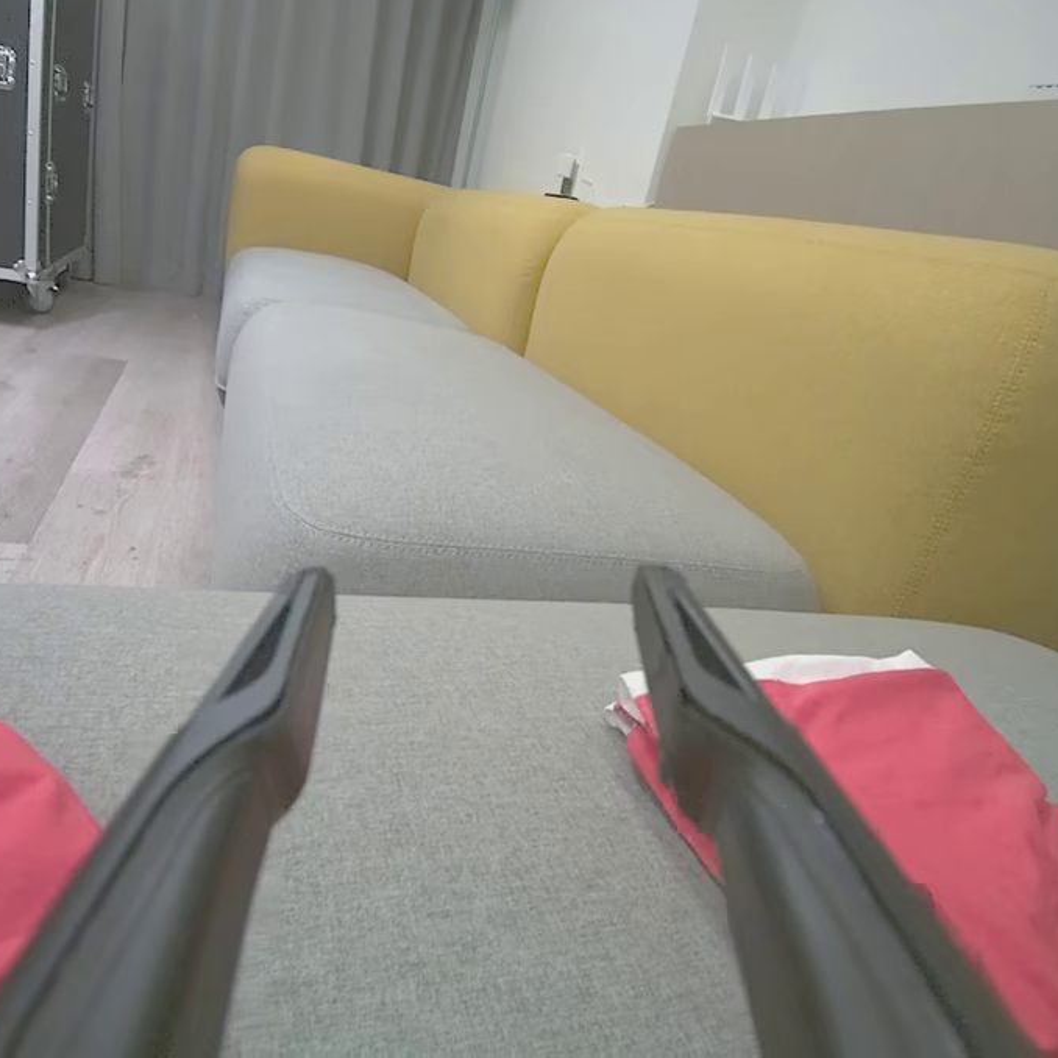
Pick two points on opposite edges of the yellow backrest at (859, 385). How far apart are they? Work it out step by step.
Real span ~ 41.9 cm
Edges: (824, 594), (886, 231)
Span in the image = sqrt((886 - 824)**2 + (594 - 231)**2) = 368 px
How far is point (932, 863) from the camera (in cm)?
24.3
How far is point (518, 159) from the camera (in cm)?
265.9
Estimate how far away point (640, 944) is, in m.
0.231
